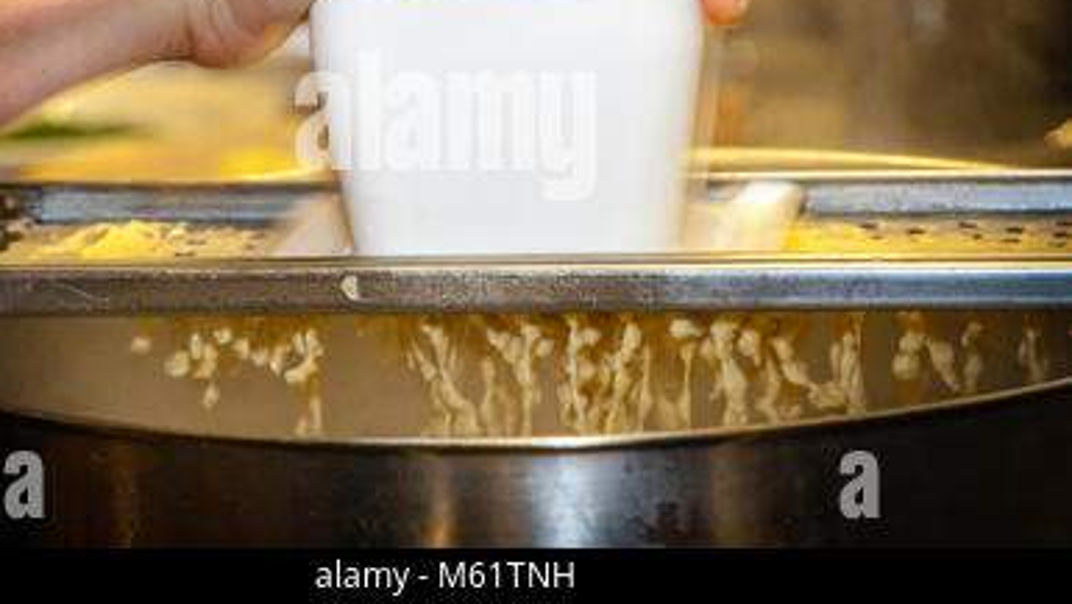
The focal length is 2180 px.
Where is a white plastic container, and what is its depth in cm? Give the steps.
Pixel: (510, 104)
Edges: (304, 101), (694, 96)
Apparent span = sqrt((694 - 304)**2 + (101 - 96)**2) = 390 px
True span ~ 10.0 cm
Depth = focal length * true span / apparent span = 2180 * 10.0 / 390 = 55.9 cm
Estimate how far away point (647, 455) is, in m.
0.503
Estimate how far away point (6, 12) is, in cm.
54.2
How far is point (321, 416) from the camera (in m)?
0.676
